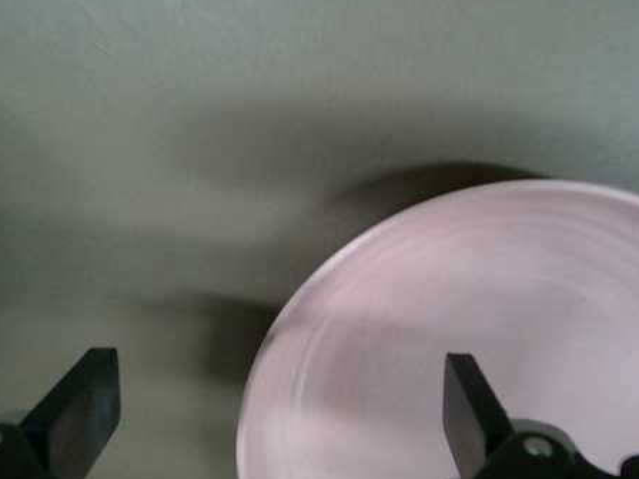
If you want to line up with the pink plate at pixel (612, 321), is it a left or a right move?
right

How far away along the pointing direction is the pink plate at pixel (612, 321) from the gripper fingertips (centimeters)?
4.2 cm

